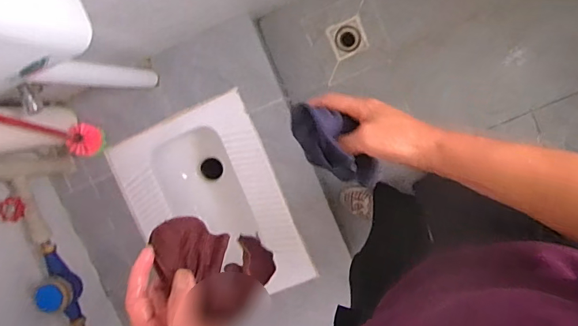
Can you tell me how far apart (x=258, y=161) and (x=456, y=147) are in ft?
2.882

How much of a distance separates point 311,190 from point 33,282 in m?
0.769

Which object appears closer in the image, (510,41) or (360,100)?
(360,100)

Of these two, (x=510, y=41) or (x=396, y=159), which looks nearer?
(x=396, y=159)

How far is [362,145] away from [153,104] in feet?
3.160

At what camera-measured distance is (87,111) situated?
1.223m

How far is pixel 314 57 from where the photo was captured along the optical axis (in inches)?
49.97

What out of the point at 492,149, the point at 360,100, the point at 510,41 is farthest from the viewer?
the point at 510,41

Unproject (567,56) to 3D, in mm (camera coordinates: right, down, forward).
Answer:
(799, -305, 1245)

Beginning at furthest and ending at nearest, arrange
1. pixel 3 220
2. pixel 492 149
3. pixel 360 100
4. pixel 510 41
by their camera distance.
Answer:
pixel 510 41
pixel 3 220
pixel 360 100
pixel 492 149

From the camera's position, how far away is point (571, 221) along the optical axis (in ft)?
1.142

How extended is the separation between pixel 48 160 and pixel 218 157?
495 mm

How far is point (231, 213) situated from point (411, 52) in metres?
0.705

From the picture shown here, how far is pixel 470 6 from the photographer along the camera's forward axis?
1.220 m

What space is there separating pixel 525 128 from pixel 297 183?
66.6cm

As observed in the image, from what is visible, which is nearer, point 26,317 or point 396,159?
point 396,159

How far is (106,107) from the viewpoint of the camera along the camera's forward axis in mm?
1232

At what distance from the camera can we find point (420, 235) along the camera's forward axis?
998 mm

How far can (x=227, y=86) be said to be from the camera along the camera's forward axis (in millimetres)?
1212

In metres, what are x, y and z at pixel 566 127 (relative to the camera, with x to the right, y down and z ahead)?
(0.833, -0.107, 1.303)

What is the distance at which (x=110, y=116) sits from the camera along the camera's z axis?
4.074 ft

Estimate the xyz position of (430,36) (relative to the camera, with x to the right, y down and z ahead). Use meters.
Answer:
(0.405, -0.364, 1.247)

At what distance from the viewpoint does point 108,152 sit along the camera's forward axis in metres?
1.281
